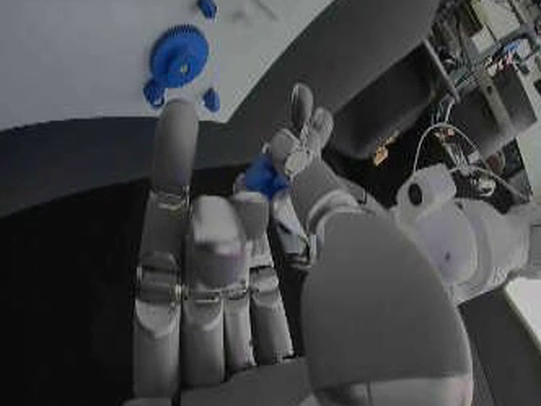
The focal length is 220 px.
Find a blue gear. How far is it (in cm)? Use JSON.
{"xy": [180, 54], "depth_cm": 16.3}
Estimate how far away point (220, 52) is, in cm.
21.1
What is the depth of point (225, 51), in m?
0.214
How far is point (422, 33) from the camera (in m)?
0.441
